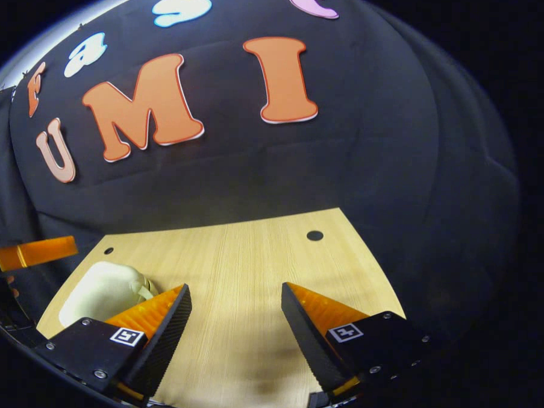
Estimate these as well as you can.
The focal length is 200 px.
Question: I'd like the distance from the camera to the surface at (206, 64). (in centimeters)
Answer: The surface at (206, 64) sits about 37.3 cm away.

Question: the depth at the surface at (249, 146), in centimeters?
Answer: Close to 55.4 cm.

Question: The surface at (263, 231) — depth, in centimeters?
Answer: About 68.3 cm.

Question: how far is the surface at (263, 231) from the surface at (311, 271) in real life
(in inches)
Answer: roughly 9.9 in

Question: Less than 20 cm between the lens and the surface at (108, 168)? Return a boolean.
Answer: False

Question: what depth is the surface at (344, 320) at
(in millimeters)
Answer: I'd say 94 mm.

